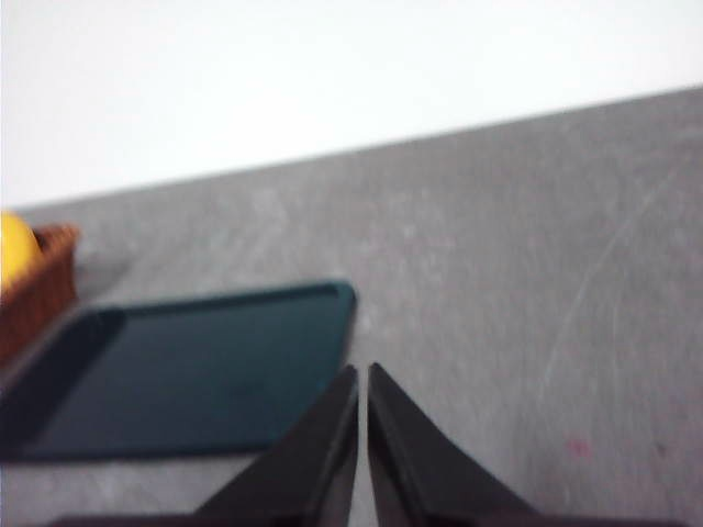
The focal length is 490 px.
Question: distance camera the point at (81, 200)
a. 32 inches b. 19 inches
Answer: a

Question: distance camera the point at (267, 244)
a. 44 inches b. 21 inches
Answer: b

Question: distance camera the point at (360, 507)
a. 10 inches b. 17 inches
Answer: a

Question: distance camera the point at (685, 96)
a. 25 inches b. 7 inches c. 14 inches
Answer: a

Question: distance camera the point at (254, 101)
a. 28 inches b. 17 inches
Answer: a

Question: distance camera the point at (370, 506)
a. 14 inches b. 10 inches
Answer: b

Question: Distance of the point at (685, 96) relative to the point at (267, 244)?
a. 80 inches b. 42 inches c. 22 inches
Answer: c

